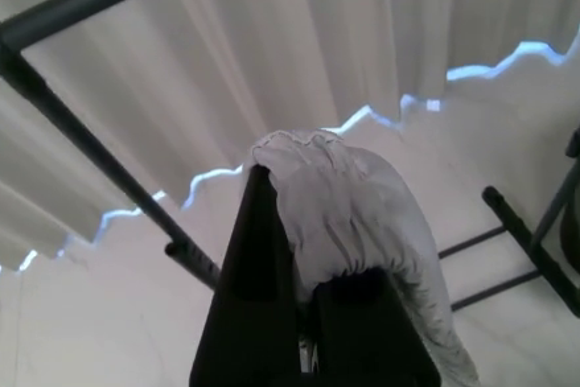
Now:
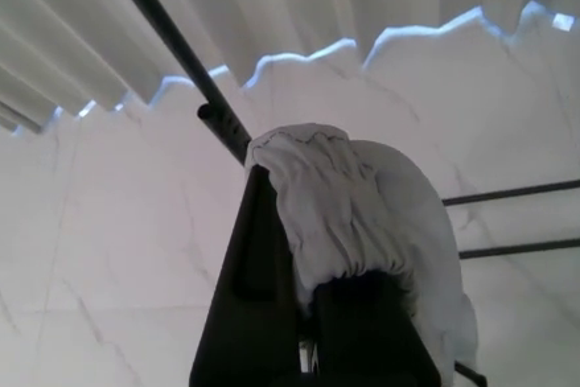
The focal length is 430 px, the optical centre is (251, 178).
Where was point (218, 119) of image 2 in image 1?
[184, 253]
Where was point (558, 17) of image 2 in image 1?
[429, 102]
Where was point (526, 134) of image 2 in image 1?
[436, 200]
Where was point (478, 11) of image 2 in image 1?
[367, 108]
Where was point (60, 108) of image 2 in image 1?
out of view
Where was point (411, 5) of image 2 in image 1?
[313, 113]
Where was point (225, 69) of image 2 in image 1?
[162, 194]
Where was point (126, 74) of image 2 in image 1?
[65, 219]
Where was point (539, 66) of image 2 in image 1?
[428, 143]
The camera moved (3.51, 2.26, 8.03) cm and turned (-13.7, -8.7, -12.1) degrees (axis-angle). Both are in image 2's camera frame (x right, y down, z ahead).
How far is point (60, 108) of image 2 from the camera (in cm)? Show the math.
Match in image 1: out of view, so can't triangulate
Depth ~ 175.0 cm
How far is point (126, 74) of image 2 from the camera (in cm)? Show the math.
Match in image 1: (65, 219)
Lens distortion: small
With the camera's turn undone = (65, 219) rotated by (13.7, 8.7, 12.1) degrees = (142, 85)
Shift in x = 142 - 126 = 16 px
Pixels from centre = 142 - 251 = -109 px
Depth = (focal length * move right - pixels from centre * move ahead) / shift = (430 * 3.51 - (-109) * 8.03) / 16 = (1509.3 - (-875.27)) / 16 = 2384.57 / 16 = 149.0 cm
